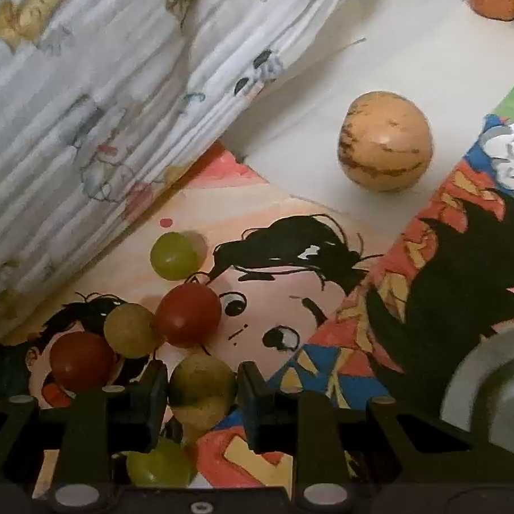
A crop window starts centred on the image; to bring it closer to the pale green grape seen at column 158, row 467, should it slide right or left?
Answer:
left
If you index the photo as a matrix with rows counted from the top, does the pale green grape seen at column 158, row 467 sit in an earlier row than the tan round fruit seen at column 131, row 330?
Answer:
no
